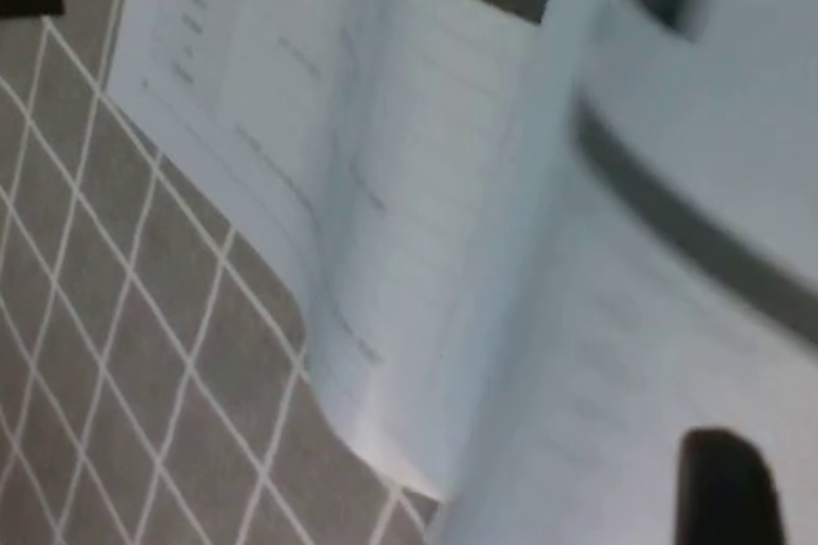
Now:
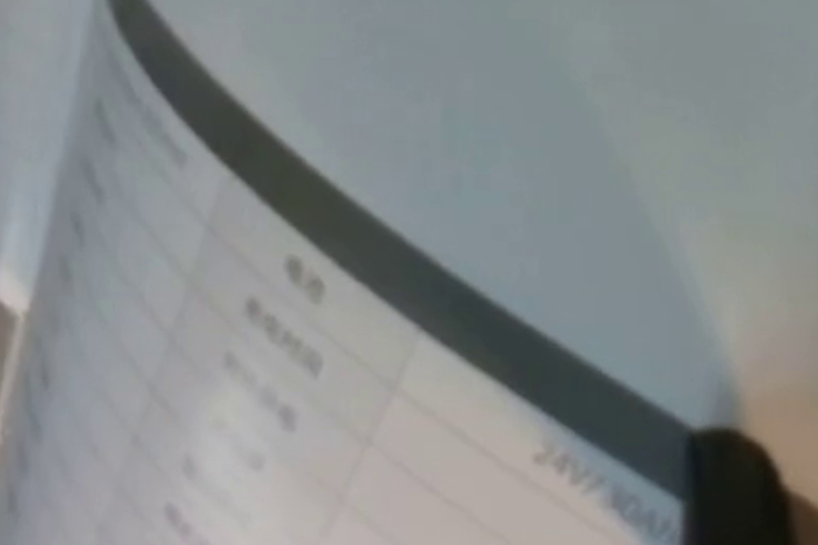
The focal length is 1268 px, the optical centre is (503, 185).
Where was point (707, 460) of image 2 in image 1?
on the gripper
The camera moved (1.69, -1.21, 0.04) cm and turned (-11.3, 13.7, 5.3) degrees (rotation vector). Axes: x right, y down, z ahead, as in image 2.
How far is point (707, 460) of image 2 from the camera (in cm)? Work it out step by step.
Match in image 1: it moves with the camera, so can't triangulate
Estimated depth ≈ 11.0 cm
